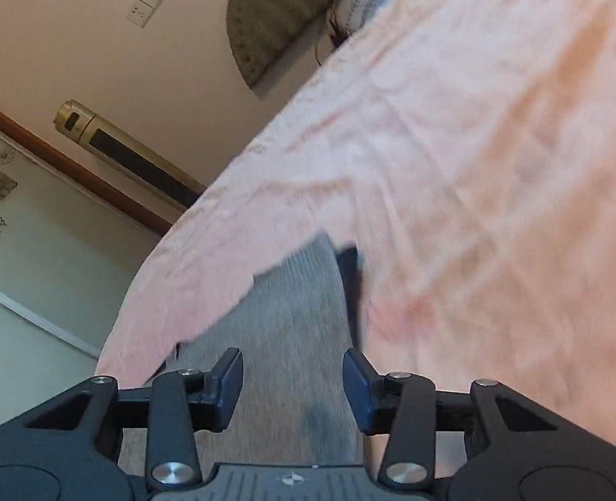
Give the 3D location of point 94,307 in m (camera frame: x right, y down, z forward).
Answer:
(-0.722, 0.191, 1.199)

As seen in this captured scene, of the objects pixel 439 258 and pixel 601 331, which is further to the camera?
pixel 439 258

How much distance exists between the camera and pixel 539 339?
0.141 metres

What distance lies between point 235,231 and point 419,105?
0.299 m

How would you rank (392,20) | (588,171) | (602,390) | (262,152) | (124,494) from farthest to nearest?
(262,152)
(392,20)
(588,171)
(602,390)
(124,494)

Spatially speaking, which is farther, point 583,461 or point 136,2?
point 136,2

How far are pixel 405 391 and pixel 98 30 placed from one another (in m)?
1.625

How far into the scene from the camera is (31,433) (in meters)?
0.052

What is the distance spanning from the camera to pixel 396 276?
235mm

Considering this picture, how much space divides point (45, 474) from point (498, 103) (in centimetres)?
28.3

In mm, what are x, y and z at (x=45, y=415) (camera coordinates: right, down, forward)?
(-54, 34, 64)

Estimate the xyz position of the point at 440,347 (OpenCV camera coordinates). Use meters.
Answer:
(0.065, 0.047, 0.182)

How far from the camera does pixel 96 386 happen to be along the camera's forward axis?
0.084 metres

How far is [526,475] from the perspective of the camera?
0.048m

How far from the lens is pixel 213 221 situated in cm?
63.2

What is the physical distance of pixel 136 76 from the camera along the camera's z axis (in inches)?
51.74

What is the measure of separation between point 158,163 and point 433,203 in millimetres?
1296

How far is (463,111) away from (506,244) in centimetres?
13.0

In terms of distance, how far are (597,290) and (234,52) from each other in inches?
56.27

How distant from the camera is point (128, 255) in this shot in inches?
59.11

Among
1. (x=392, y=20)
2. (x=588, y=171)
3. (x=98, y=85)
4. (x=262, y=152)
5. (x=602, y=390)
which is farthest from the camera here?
(x=98, y=85)

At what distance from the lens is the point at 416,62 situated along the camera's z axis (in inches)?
14.50

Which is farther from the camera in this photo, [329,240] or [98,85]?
[98,85]
